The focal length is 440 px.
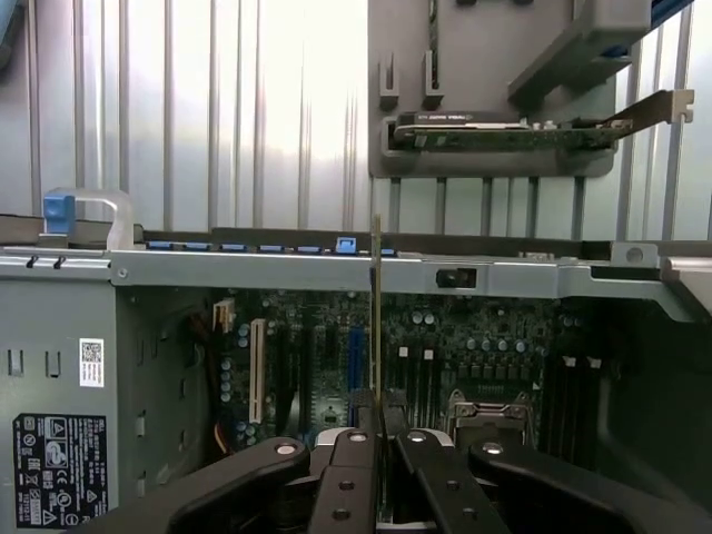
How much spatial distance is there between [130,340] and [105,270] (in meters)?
0.045

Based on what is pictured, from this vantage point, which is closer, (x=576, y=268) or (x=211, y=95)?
(x=576, y=268)

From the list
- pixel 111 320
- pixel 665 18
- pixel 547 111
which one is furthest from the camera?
pixel 547 111

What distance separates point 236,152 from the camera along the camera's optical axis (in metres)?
0.378

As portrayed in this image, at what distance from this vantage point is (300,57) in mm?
371

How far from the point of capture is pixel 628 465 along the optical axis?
0.331 metres

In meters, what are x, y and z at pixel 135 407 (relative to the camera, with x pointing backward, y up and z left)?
(-0.250, -0.078, 0.126)

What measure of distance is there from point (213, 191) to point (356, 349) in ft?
0.605

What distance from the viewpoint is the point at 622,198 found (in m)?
0.377

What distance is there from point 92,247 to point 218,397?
0.609 feet

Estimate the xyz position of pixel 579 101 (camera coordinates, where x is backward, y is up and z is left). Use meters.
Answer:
(-0.363, 0.143, -0.187)

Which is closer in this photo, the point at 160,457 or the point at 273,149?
the point at 160,457

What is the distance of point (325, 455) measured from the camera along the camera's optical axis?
0.344 ft

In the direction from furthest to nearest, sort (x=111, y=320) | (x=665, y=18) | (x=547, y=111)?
(x=547, y=111)
(x=665, y=18)
(x=111, y=320)

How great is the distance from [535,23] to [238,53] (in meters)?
0.250

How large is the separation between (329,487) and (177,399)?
26.1 cm

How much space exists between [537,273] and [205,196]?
0.932ft

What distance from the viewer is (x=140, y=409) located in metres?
0.256

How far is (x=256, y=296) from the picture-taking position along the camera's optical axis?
0.371 meters

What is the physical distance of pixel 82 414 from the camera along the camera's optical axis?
9.03 inches

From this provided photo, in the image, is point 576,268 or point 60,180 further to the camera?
point 60,180

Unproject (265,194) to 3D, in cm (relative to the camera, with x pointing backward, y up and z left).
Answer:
(-38.0, 6.8, 7.8)

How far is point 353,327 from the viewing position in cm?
36.9
